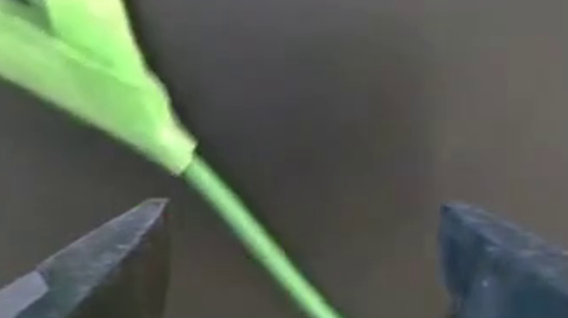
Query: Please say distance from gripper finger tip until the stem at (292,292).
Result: about 55 mm
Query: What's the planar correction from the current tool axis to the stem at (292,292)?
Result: 1 mm to the left / 41 mm down
